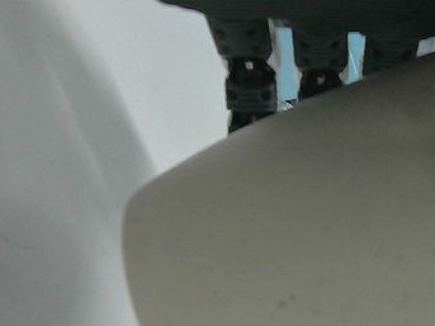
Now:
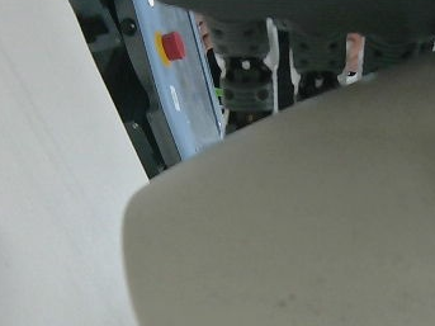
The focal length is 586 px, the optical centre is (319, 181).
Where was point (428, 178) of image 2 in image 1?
moved
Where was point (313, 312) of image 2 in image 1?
moved
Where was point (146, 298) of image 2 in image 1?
moved
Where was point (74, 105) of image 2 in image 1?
out of view
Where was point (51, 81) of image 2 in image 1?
out of view
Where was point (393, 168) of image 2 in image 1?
moved
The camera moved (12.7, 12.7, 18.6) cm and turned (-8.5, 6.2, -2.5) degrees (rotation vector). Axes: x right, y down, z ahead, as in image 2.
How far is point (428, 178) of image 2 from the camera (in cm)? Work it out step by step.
Match in image 1: it moved, so can't triangulate
Estimated depth ≈ 9.8 cm
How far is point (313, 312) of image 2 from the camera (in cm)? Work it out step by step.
Match in image 1: it moved, so can't triangulate
Estimated depth ≈ 10.4 cm
